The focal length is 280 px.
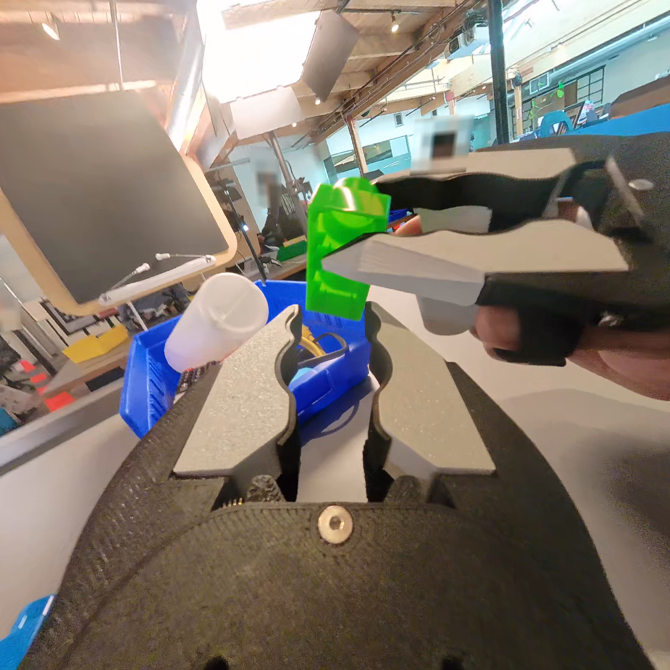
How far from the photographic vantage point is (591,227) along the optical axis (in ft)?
0.382

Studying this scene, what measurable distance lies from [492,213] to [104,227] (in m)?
0.642

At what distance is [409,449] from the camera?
67mm

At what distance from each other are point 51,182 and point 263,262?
1.643 metres

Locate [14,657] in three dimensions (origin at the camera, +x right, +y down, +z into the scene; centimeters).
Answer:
(-16.2, 16.3, 14.2)

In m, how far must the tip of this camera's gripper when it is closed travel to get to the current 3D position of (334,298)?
0.016

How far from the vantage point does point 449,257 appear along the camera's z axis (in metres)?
0.099

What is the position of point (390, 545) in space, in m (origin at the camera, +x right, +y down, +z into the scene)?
(0.009, 0.036, 0.048)

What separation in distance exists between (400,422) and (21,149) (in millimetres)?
784

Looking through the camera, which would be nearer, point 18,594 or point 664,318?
point 664,318

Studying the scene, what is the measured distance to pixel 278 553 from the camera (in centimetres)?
4.7

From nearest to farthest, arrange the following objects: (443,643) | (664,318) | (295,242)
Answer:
(443,643), (664,318), (295,242)

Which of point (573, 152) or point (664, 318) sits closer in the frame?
point (664, 318)

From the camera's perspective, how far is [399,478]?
61 millimetres

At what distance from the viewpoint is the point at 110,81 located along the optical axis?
3182 mm

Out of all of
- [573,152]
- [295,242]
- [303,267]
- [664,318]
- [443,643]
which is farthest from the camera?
[295,242]

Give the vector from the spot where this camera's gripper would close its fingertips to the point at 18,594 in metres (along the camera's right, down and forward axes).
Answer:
(-0.236, 0.210, 0.058)

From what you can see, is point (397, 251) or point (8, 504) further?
point (8, 504)

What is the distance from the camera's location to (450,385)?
85mm

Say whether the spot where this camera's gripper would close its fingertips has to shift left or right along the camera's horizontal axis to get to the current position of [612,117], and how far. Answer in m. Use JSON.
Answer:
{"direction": "right", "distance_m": 0.708}

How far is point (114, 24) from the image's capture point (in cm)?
229.7

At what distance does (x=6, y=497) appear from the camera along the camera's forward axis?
0.331 metres

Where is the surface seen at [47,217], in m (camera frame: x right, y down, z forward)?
(-0.495, -0.203, 0.485)

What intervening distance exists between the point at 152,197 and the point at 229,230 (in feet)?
0.483

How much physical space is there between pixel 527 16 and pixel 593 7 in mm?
841

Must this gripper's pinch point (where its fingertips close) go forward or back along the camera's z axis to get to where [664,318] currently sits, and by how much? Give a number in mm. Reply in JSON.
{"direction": "back", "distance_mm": 71}

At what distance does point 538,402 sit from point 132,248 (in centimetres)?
65.9
